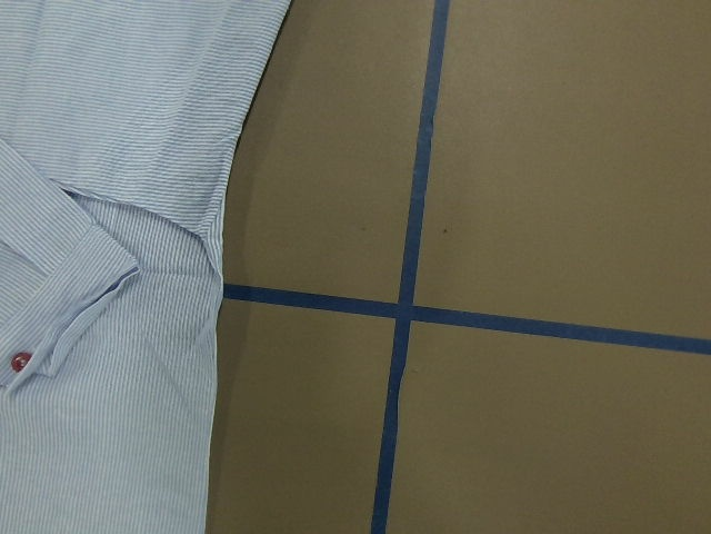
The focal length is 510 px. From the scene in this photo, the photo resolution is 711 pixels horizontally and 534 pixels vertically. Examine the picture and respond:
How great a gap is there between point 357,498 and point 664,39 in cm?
37.3

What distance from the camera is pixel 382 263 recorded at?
13.50 inches

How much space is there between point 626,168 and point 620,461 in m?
0.193

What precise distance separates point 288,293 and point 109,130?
164 mm

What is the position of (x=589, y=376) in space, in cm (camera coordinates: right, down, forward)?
(15.3, 7.3, 33.8)

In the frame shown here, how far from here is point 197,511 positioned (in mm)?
331

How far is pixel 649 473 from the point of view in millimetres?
334

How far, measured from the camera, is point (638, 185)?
13.59 inches

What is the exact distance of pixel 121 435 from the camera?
33.3 centimetres

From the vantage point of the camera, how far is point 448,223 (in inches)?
13.55

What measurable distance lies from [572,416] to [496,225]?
13.5cm

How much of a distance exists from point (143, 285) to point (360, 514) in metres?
0.207

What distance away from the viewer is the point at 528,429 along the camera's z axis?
336 mm

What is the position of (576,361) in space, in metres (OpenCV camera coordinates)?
(0.144, 0.063, 0.339)

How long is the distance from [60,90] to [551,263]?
352 mm

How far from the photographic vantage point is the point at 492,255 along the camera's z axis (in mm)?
343

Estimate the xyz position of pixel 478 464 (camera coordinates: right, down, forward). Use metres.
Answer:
(0.079, 0.130, 0.335)

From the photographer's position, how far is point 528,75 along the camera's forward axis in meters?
0.350
